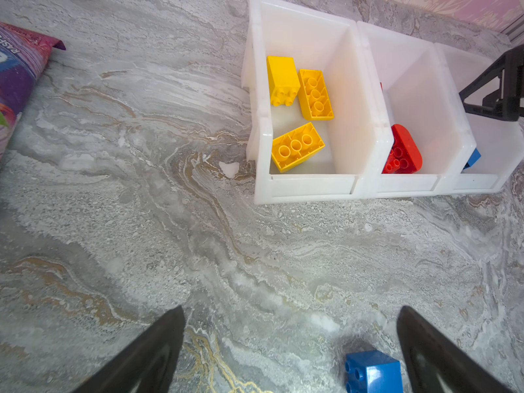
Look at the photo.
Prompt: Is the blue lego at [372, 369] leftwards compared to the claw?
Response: no

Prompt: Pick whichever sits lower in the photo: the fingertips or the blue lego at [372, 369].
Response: The blue lego at [372, 369] is lower in the photo.

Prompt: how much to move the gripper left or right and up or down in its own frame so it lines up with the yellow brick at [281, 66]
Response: Go 0.8 centimeters left and 9.5 centimeters up.

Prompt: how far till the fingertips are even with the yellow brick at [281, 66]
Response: 22.6 centimeters or so.

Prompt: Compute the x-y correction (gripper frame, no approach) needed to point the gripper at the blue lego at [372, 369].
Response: The gripper should go 7.5 centimeters right and 13.3 centimeters down.

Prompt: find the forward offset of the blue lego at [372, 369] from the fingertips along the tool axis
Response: About 4.8 centimeters.

